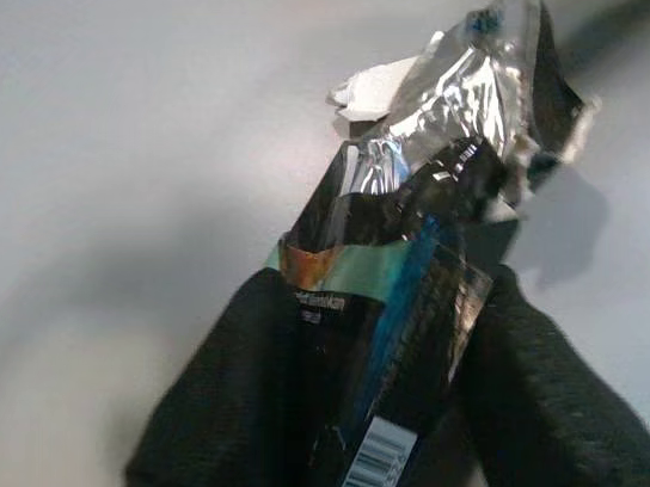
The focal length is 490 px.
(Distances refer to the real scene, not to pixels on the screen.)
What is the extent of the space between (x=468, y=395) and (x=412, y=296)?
0.017 metres

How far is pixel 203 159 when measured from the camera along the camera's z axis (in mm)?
126

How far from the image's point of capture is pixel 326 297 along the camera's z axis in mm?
85

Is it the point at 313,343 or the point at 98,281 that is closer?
the point at 313,343

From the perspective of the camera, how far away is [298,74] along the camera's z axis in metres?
0.129

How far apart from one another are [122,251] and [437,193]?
3.06 inches

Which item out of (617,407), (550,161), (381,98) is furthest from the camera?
(381,98)

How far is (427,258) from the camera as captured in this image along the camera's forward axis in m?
0.078

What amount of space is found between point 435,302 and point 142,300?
7.2 centimetres

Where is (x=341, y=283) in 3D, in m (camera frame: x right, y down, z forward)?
(0.003, 0.007, 0.084)

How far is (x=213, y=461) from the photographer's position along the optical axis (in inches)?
2.52

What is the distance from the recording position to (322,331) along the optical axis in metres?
0.084

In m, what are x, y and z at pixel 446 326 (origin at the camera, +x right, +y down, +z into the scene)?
(0.019, 0.013, 0.075)

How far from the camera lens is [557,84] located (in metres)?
0.093

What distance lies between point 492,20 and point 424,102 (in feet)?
0.065

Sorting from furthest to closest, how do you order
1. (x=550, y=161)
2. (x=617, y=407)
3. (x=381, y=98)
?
(x=381, y=98) → (x=550, y=161) → (x=617, y=407)

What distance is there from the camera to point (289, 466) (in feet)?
0.281

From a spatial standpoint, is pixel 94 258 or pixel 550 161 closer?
pixel 550 161

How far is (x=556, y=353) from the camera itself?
69 millimetres

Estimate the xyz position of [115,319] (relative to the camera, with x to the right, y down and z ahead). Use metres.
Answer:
(-0.050, 0.018, 0.115)

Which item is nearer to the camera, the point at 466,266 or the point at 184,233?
the point at 466,266

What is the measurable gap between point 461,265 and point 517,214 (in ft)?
0.096
